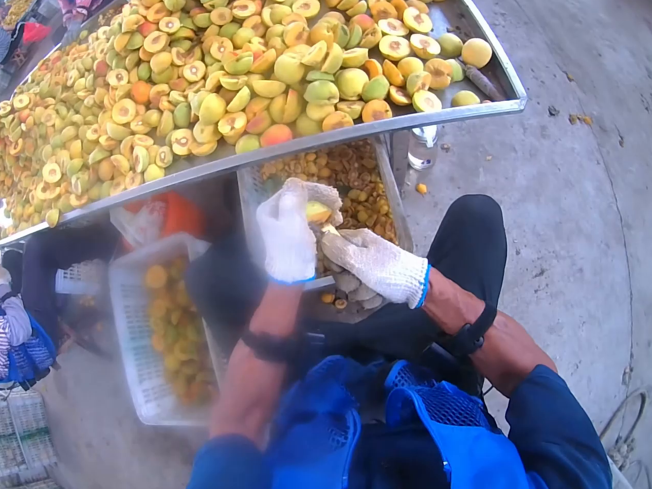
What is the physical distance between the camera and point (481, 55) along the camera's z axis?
1.550 ft

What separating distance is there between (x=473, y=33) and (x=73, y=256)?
1.519 m

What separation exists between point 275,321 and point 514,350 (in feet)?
0.976

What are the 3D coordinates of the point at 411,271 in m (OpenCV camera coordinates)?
(0.098, 0.032, 0.353)

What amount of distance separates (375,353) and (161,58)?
0.785 meters

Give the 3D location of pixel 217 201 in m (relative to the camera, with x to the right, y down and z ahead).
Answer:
(-0.360, -0.144, 1.004)

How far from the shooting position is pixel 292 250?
13.70 inches

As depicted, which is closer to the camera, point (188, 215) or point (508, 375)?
point (508, 375)

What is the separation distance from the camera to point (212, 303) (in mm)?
527

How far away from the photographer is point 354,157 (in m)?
0.811

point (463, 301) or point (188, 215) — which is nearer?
point (463, 301)

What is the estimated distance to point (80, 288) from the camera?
3.418 ft

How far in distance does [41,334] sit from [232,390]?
1.002m

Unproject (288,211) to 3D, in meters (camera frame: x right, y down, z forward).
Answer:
(-0.040, -0.036, 0.336)

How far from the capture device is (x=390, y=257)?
0.359 metres

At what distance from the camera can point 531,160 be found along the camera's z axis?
2.560 feet

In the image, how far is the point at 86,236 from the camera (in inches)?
41.88

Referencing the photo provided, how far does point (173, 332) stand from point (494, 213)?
91.5cm

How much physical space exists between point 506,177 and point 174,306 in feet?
3.494

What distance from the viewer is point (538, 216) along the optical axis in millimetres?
756

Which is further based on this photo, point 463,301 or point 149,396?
point 149,396
